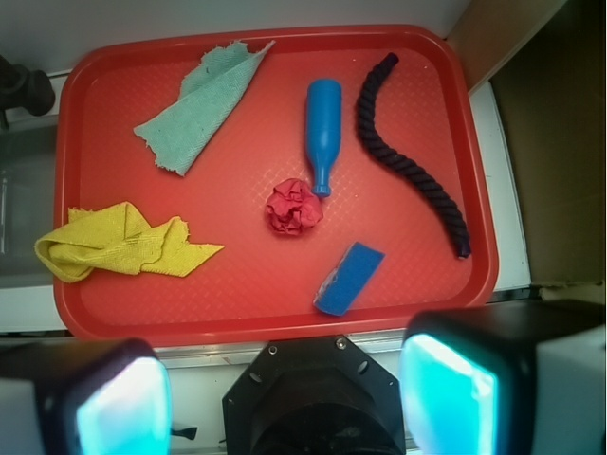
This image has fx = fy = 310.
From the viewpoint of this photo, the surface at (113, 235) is 10.8in away.
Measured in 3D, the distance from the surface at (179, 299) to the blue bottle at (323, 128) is 7.9in.
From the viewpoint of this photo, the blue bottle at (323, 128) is 10.7in away.
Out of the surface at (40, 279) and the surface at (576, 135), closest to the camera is the surface at (576, 135).
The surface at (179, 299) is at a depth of 11.2in.
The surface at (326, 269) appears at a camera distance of 11.2in.
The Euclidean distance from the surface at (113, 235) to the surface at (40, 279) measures 3.9in.
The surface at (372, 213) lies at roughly 11.4in from the camera.
